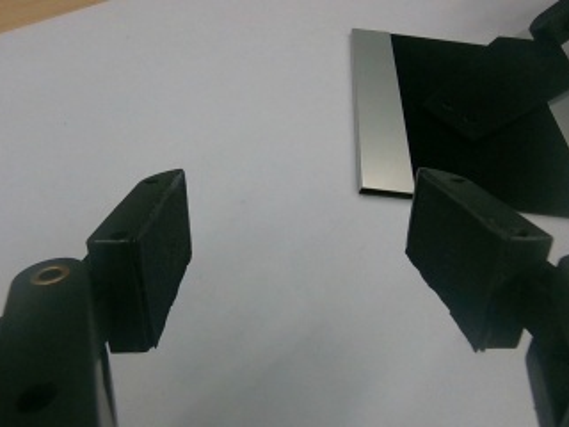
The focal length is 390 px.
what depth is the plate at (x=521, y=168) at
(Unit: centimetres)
About 22.7 centimetres.
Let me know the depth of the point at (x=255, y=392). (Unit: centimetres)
About 14.9 centimetres.
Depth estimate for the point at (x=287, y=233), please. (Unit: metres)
About 0.192 metres.
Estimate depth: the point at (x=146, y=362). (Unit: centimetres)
About 15.1 centimetres.
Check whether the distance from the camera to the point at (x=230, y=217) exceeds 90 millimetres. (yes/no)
Yes.
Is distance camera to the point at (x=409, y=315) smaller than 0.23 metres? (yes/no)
Yes.
